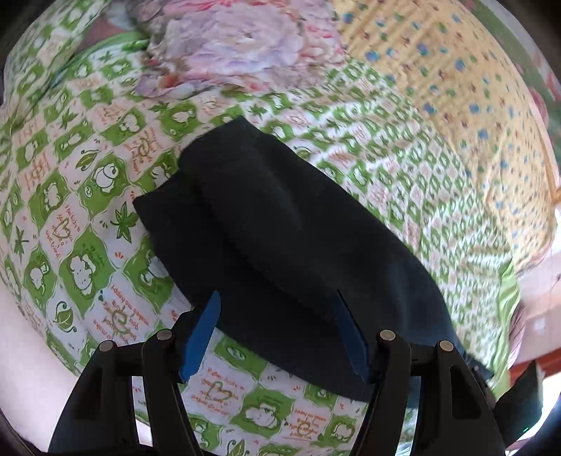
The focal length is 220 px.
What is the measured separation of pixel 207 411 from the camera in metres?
0.11

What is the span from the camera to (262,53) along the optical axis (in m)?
0.23

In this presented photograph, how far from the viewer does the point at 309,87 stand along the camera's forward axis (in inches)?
11.82

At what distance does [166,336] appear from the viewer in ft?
0.23

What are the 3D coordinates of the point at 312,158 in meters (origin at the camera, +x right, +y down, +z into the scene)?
(0.043, -0.090, 0.240)

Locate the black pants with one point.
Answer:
(281, 239)

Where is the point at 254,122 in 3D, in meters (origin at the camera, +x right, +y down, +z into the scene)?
(-0.024, -0.126, 0.216)

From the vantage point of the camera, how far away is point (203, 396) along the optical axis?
11.2cm

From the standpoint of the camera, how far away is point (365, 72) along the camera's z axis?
0.37 meters

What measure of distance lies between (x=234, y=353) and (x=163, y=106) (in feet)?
0.76

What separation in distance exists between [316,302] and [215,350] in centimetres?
7.5

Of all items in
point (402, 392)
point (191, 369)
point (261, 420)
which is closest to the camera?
point (402, 392)

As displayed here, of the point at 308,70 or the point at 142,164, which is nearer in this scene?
the point at 142,164

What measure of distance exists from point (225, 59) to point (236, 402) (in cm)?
34.6

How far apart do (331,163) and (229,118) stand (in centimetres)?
13.3

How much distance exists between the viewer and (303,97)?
0.28 metres

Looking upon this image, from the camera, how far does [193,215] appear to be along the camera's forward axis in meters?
0.14

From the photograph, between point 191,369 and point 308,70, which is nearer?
point 191,369
